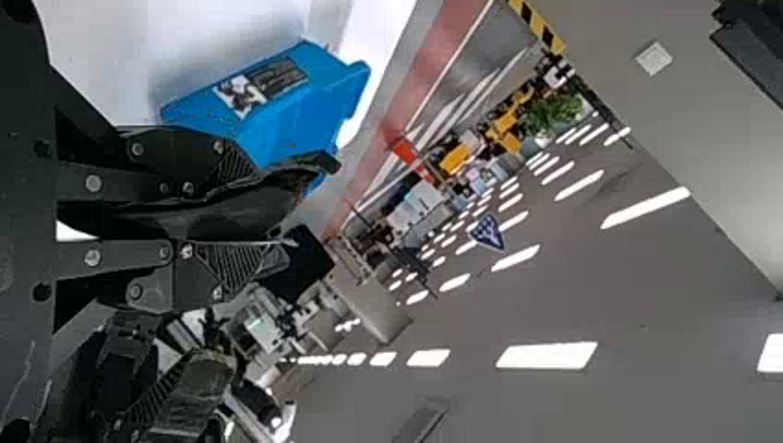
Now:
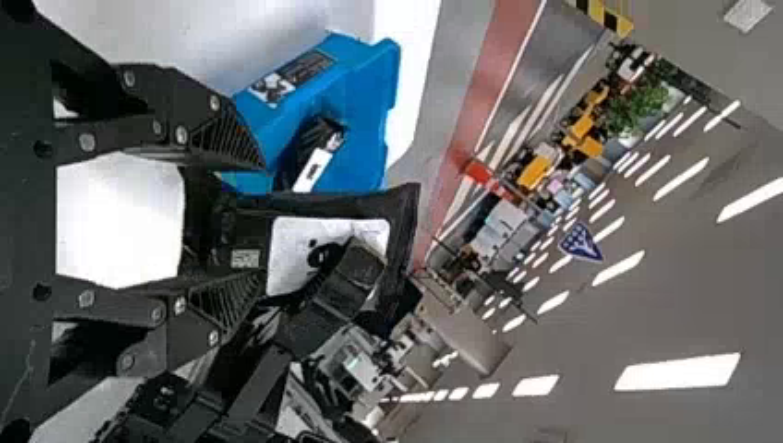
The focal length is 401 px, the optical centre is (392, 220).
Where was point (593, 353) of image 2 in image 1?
[483, 332]
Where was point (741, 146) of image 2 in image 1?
[630, 165]
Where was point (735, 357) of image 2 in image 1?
[594, 345]
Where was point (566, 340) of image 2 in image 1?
[461, 318]
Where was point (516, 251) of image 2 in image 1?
[428, 229]
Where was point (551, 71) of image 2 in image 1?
[487, 66]
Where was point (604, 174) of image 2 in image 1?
[517, 168]
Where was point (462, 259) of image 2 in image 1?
[377, 232]
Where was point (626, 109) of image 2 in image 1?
[546, 113]
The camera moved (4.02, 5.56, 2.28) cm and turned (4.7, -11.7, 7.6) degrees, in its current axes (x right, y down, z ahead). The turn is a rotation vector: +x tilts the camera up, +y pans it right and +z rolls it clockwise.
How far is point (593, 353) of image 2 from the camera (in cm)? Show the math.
Match in image 1: (483, 332)
Lens distortion: small
With the camera's turn undone = (483, 332) rotated by (-4.7, 11.7, -7.6) degrees = (597, 358)
Disparity in y = 358 - 353 = 5 px, too small to triangulate
Depth by eye ≈ 426.8 cm
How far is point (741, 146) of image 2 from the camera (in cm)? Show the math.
Match in image 1: (630, 165)
Lens distortion: small
With the camera's turn undone = (630, 165) rotated by (-4.7, 11.7, -7.6) degrees = (744, 151)
Disparity in y = 151 - 146 = 5 px, too small to triangulate
Depth by eye ≈ 514.9 cm
